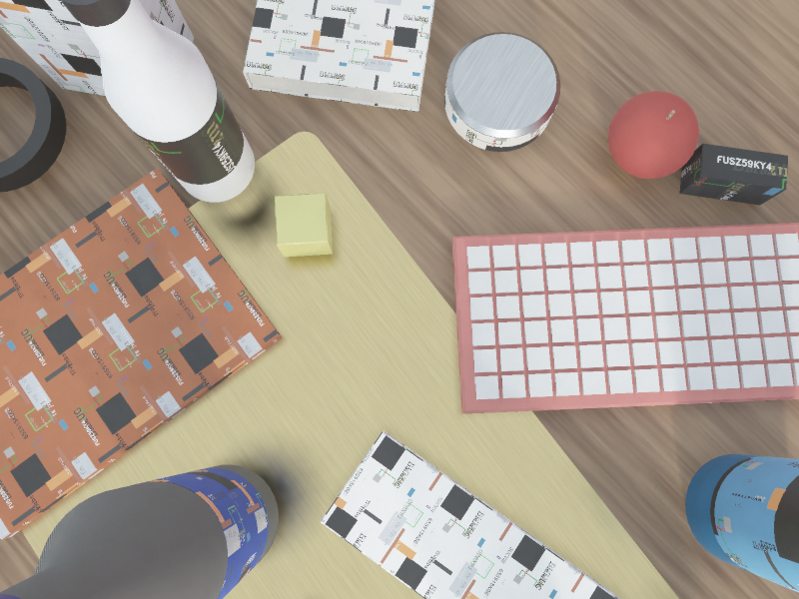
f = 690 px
camera-to-box seen at (734,174) distance = 49.7 centimeters
the bottle seen at (168,98) camera range = 38.3 centimeters
more remote of the can seen at (501,91) and point (479,542) = the can seen at (501,91)
depth to point (276,299) = 51.8 centimeters
